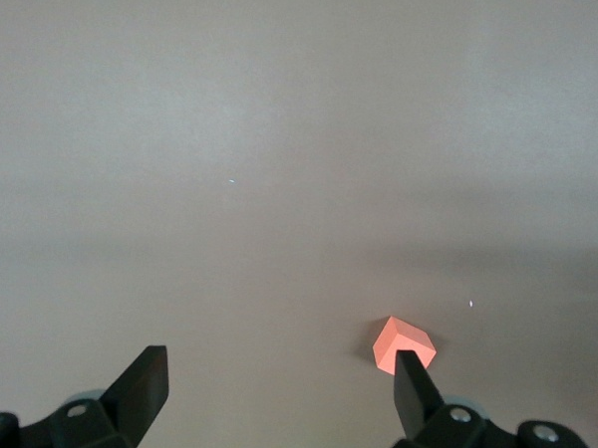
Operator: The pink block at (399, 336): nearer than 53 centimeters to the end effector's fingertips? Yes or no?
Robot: Yes
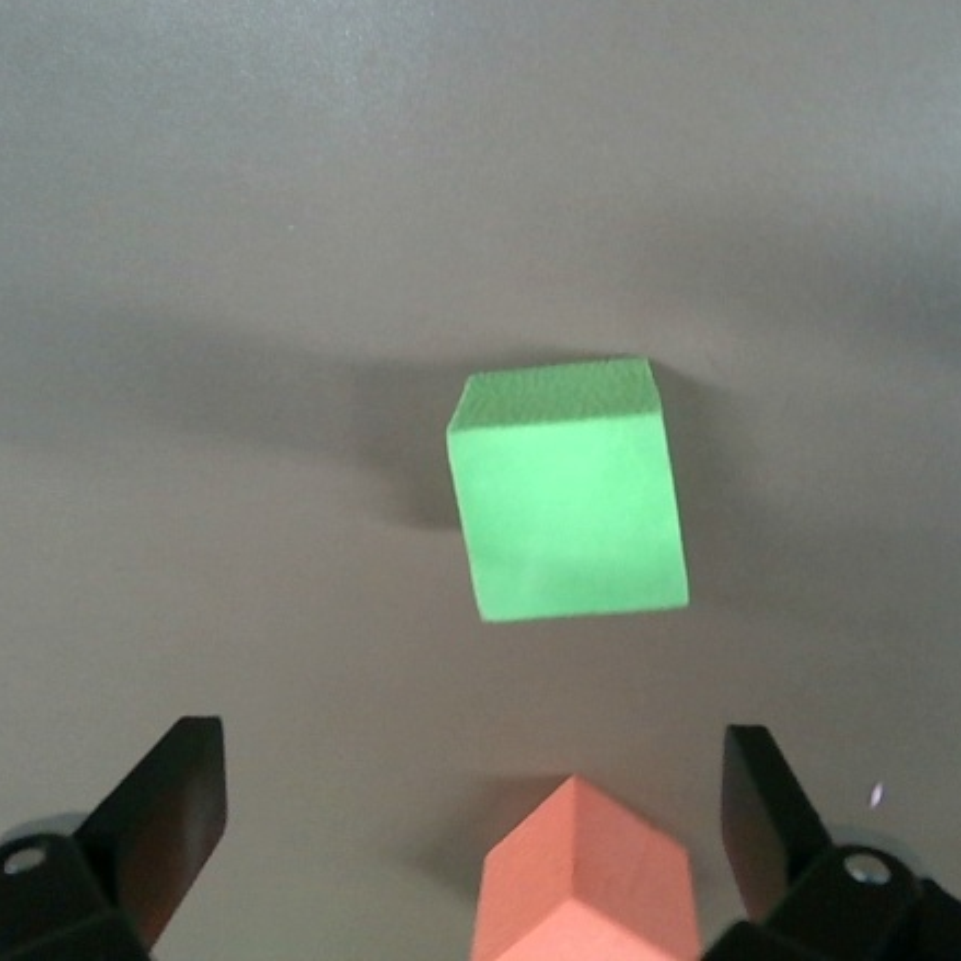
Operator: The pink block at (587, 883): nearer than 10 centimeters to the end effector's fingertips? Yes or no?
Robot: No
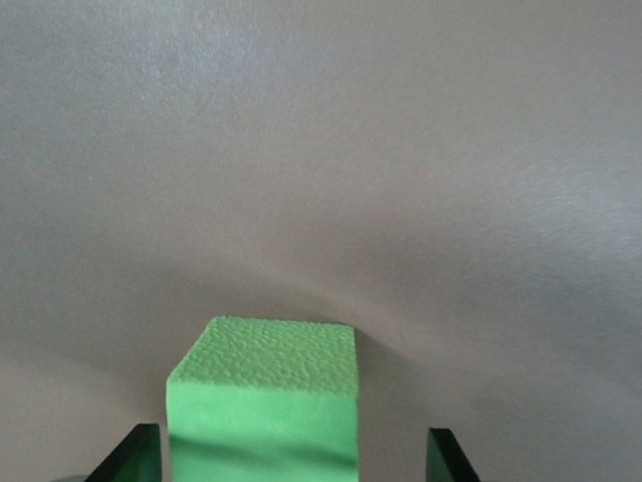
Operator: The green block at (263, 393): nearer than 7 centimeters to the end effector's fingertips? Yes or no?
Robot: Yes
